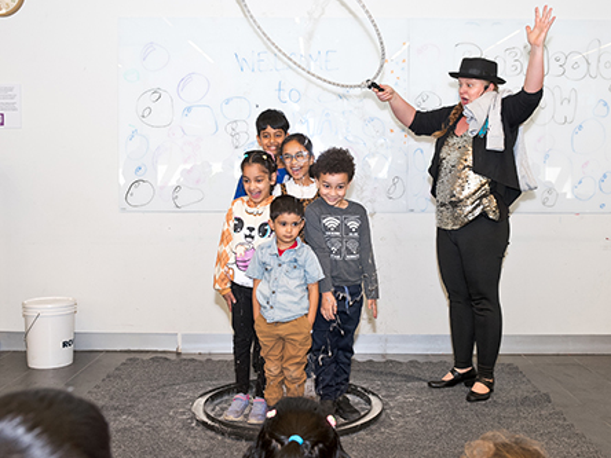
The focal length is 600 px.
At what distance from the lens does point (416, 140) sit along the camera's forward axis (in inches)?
142

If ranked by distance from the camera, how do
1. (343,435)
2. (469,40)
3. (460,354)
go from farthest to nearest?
(469,40)
(460,354)
(343,435)

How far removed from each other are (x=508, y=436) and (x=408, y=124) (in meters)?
1.54

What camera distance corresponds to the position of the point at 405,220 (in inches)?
143

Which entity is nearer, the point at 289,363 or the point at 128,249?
the point at 289,363

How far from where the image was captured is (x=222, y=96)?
3584mm

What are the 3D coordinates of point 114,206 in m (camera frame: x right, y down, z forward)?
(-1.15, -0.13, 3.68)

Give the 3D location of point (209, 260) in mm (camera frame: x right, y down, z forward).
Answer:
(-579, 191, 3673)

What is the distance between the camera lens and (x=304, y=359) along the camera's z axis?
2396 mm

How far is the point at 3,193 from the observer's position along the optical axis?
370cm

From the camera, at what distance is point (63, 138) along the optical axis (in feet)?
12.0

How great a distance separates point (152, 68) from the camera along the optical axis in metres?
3.60

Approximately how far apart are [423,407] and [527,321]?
4.18 ft

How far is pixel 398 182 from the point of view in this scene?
11.9 feet

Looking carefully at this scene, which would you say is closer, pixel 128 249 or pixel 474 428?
pixel 474 428

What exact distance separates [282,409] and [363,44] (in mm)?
2675

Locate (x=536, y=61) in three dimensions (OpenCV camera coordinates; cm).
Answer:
(100, -73, 258)

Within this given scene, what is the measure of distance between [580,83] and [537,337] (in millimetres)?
1565

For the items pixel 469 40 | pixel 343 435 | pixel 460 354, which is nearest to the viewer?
pixel 343 435

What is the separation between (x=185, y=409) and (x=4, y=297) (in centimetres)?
170

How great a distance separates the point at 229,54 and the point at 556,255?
232 centimetres

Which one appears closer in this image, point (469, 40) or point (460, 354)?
point (460, 354)

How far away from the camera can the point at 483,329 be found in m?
2.87
